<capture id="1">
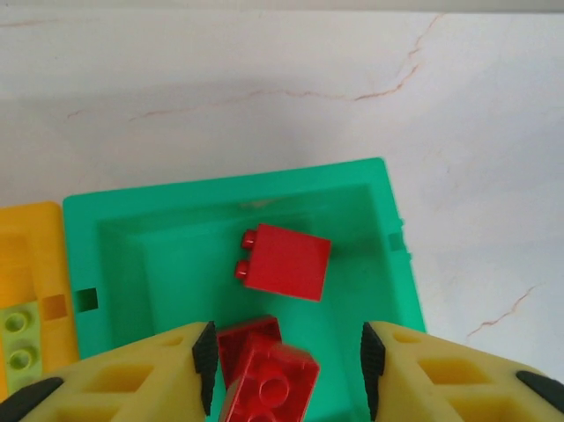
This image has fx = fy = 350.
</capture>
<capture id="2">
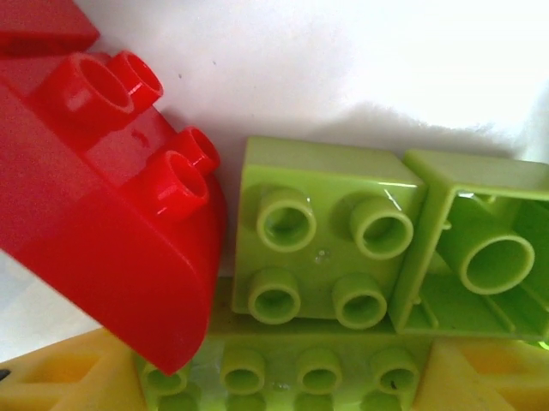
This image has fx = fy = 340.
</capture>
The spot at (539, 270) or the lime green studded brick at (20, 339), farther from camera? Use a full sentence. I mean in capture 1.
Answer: Comparing the lime green studded brick at (20, 339) and the spot at (539, 270), the more distant object is the spot at (539, 270).
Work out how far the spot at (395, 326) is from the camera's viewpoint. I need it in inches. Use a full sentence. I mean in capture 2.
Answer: The distance between the lens and the spot at (395, 326) is 2.6 inches.
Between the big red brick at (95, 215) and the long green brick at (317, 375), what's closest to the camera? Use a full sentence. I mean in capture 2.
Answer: Depth-wise, of the big red brick at (95, 215) and the long green brick at (317, 375), the nearer is the big red brick.
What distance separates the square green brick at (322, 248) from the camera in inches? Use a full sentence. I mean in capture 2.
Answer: The distance between the lens and the square green brick at (322, 248) is 2.4 inches.
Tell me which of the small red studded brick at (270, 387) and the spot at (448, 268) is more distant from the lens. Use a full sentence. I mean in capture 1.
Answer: Measured from the camera, the farther of the small red studded brick at (270, 387) and the spot at (448, 268) is the spot at (448, 268).
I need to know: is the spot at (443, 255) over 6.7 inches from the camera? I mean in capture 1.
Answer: Yes.
